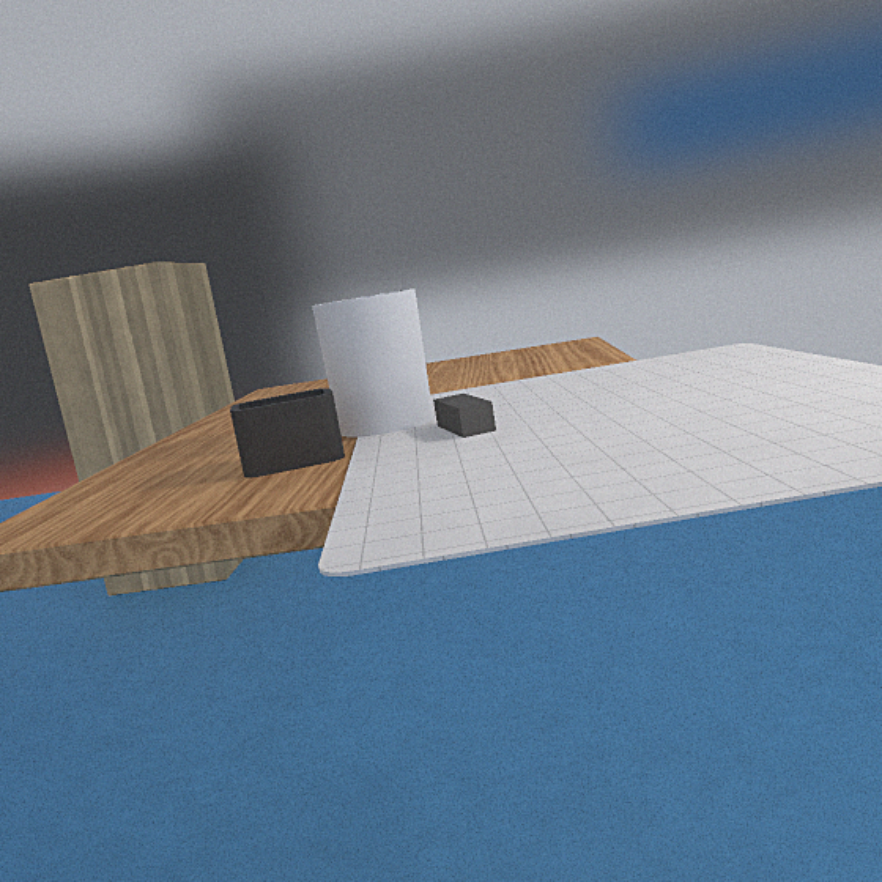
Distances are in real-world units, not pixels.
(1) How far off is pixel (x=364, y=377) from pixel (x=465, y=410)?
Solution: Approximately 11.3 cm
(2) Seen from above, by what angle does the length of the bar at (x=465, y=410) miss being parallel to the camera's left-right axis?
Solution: Approximately 74 deg
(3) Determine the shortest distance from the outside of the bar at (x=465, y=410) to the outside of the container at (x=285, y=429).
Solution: Approximately 8.6 cm
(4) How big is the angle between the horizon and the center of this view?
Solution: Approximately 11 deg
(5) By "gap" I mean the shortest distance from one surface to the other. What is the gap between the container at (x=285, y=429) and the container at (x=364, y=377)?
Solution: Approximately 3.3 cm
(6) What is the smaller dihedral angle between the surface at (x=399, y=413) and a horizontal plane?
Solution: Approximately 89 deg
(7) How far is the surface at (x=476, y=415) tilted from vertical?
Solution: Approximately 1 deg
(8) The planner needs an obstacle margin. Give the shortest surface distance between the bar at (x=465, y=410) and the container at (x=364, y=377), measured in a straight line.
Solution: Approximately 2.4 cm
